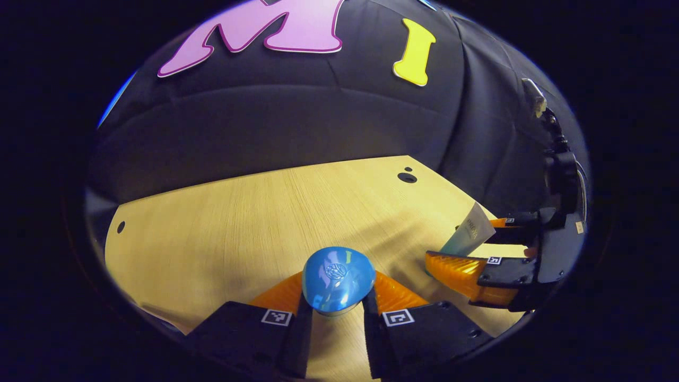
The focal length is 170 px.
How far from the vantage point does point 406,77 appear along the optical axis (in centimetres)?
32.5

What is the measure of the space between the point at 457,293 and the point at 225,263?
35.7 cm

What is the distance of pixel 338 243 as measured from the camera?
24.8 cm

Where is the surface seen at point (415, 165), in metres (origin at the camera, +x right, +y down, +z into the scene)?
(0.260, -0.114, 0.533)

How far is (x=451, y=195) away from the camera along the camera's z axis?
39.5 centimetres

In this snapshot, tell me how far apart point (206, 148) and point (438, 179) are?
2.082ft

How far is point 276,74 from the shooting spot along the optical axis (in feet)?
0.735

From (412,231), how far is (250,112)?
1.324ft

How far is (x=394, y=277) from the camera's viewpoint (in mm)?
206

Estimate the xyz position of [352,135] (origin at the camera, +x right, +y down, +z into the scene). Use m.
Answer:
(0.035, -0.173, 0.414)

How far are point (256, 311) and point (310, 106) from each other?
0.376m

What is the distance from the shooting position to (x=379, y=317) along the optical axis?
0.066 metres

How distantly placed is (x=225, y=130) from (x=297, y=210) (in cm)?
24.2

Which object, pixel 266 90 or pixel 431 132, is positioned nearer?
pixel 266 90

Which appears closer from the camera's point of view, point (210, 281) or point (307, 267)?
point (307, 267)

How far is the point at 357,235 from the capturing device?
26.7cm

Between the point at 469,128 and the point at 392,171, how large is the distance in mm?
500

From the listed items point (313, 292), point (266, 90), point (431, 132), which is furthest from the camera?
point (431, 132)

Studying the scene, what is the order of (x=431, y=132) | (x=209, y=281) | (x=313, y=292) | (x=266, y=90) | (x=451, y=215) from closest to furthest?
1. (x=313, y=292)
2. (x=209, y=281)
3. (x=266, y=90)
4. (x=451, y=215)
5. (x=431, y=132)

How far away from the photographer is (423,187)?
1.364 ft

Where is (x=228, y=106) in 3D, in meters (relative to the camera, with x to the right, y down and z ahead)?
(-0.212, -0.191, 0.233)

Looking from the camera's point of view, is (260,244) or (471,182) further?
(471,182)

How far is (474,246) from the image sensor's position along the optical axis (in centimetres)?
12.8
